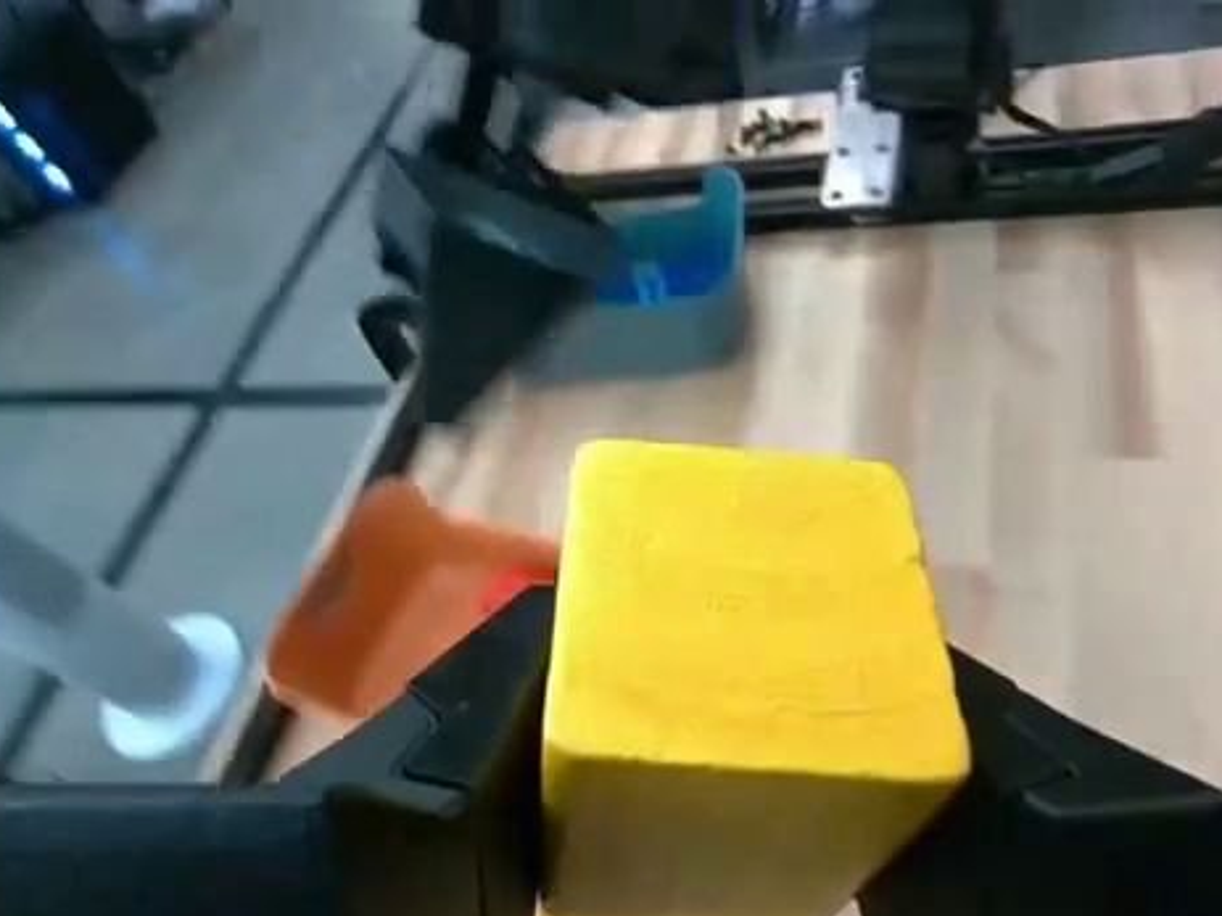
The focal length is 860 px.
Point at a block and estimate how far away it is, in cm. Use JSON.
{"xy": [758, 753], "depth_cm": 5.6}
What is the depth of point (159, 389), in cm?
229.1
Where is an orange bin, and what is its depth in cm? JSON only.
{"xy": [418, 571], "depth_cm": 56.3}
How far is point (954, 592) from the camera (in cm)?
47.0
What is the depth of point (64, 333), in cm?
261.6
